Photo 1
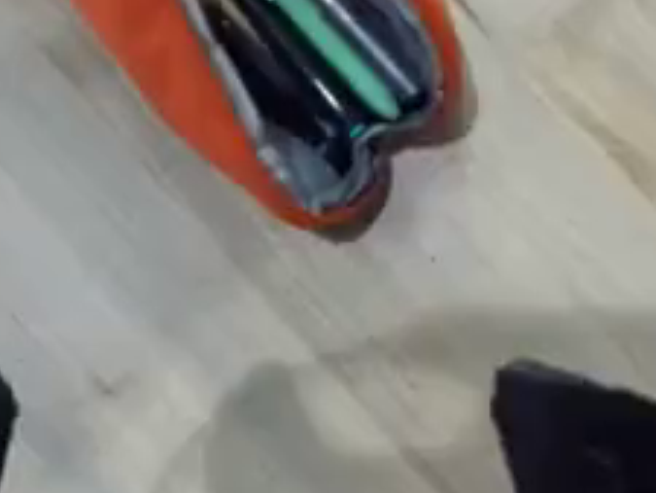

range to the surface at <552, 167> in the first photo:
42 cm
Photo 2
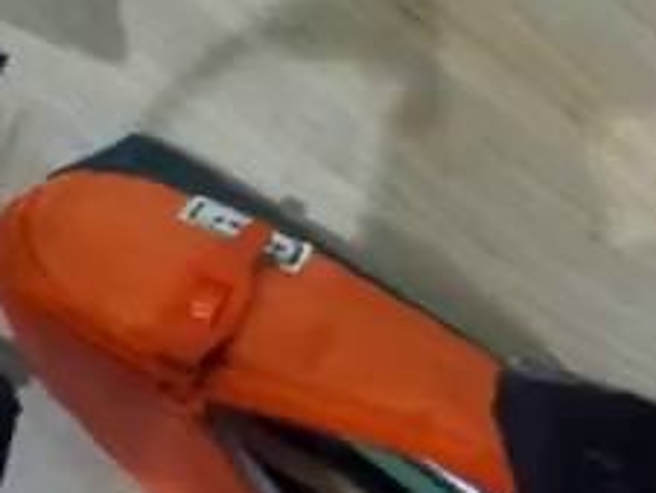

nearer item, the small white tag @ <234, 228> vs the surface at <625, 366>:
The small white tag @ <234, 228>
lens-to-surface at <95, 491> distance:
36 cm
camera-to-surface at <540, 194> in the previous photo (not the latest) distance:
42 cm
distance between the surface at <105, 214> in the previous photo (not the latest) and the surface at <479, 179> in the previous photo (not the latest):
15 cm
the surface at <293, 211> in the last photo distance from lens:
34 cm
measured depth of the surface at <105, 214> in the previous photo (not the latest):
44 cm
